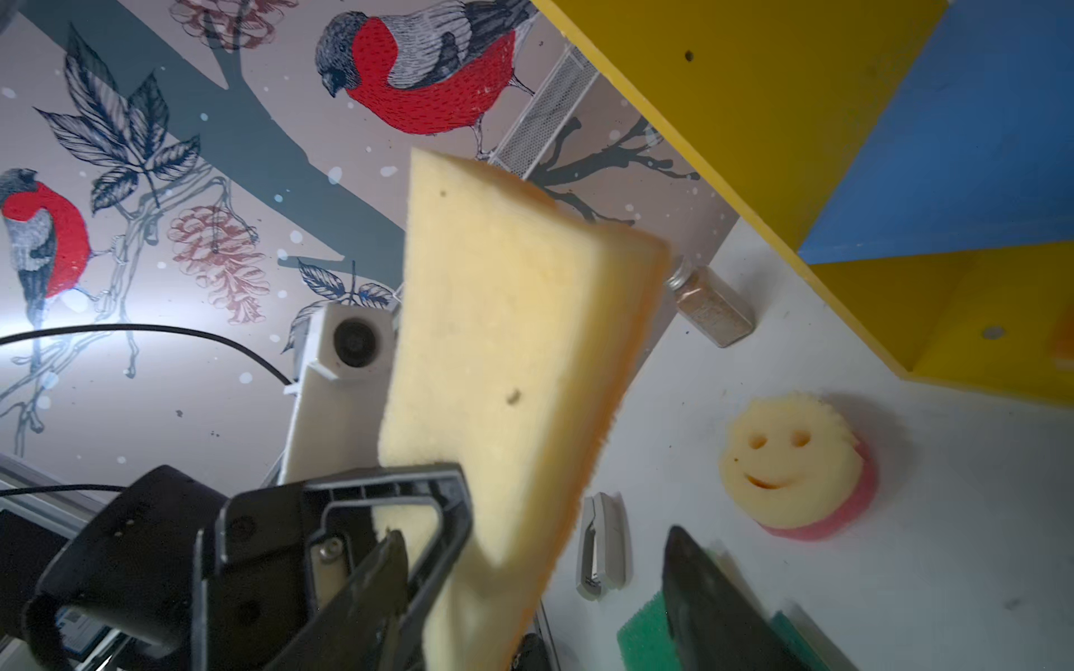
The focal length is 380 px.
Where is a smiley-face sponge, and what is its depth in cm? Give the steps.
Pixel: (796, 464)
Edge pixels: (749, 514), (844, 419)
Apparent size = sqrt((844 - 749)^2 + (514 - 419)^2) = 134 px
Real size: about 9.4 cm
Distance from the camera = focal length * real size / apparent size = 380 * 9.4 / 134 = 26.7 cm
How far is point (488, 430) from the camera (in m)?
0.092
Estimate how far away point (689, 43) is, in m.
0.217
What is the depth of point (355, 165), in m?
0.564
